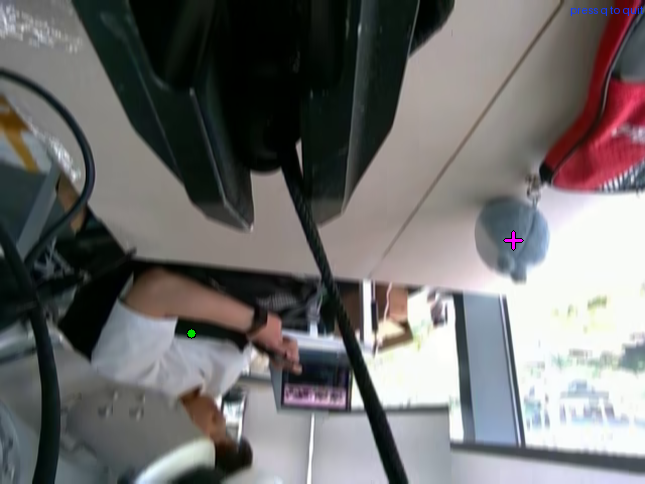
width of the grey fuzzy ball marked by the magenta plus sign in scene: 2.7 inches
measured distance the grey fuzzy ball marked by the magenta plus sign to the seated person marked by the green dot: 28.3 inches
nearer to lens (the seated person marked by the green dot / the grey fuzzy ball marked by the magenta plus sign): the grey fuzzy ball
